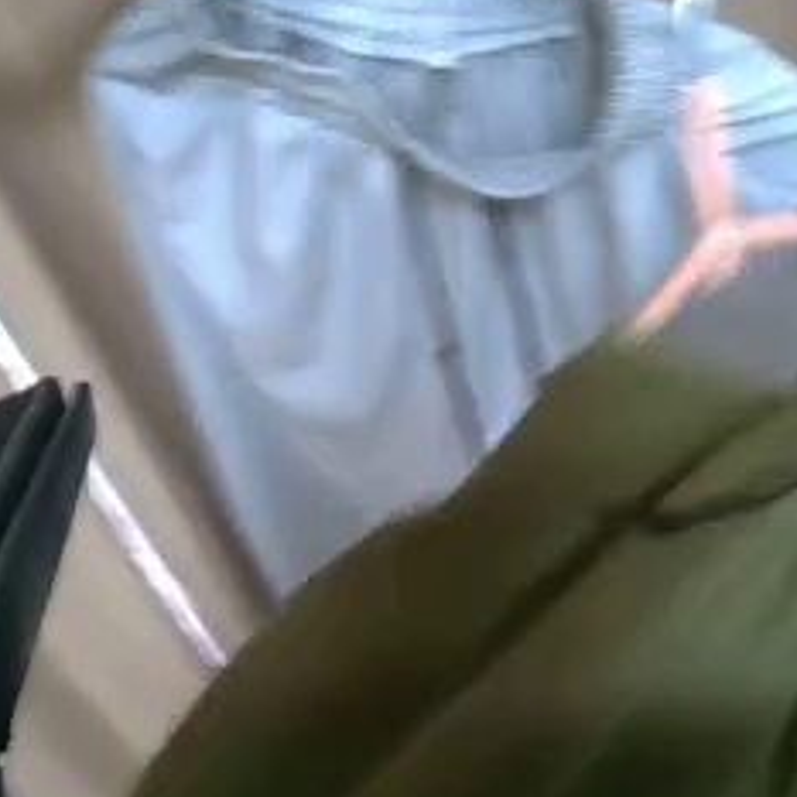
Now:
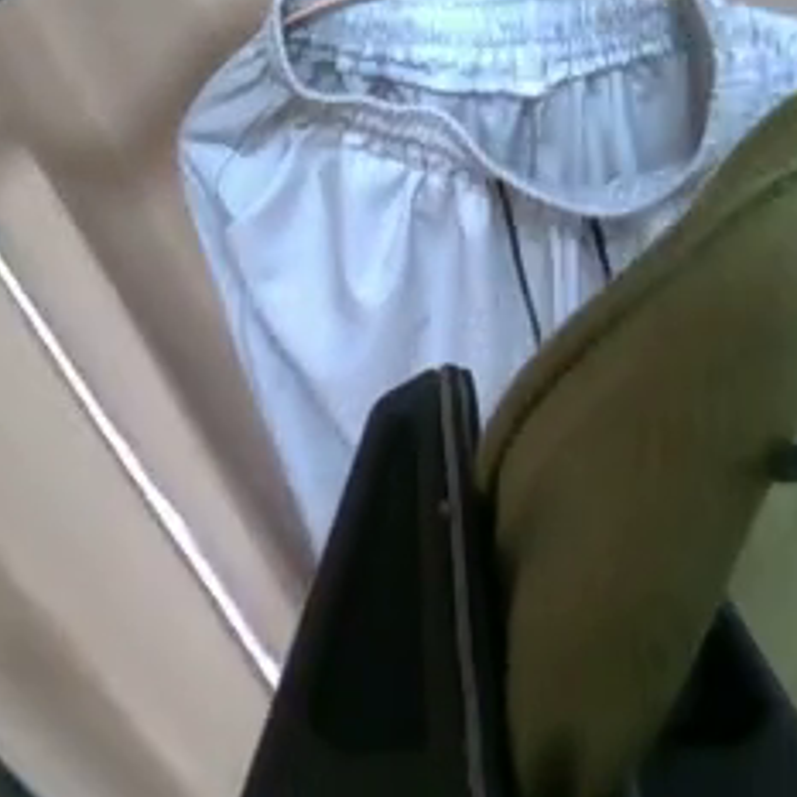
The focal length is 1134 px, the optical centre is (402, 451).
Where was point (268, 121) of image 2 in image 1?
[178, 67]
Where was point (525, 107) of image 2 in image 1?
[436, 77]
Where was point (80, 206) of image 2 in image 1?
out of view
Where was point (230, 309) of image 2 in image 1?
[143, 248]
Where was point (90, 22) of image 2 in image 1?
out of view
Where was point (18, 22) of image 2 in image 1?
out of view
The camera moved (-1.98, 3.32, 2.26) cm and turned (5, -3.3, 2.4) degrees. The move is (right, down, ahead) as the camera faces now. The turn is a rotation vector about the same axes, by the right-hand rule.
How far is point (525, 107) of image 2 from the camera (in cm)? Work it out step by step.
Match in image 1: (436, 77)
Lens distortion: small
Without the rotation = (436, 77) rotated by (-5, 3.3, -2.4) degrees = (487, 181)
Disparity in y = 181 - 107 = 74 px
Pixels from centre = 181 - 451 = -270 px
Depth = (focal length * move down - pixels from centre * move ahead) / disparity = (1134 * 3.32 - (-270) * 2.26) / 74 = (3764.88 - (-610.2)) / 74 = 4375.08 / 74 = 59.1 cm
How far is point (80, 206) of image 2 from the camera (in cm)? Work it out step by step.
Match in image 1: out of view, so can't triangulate
Depth by eye ~ 69.3 cm
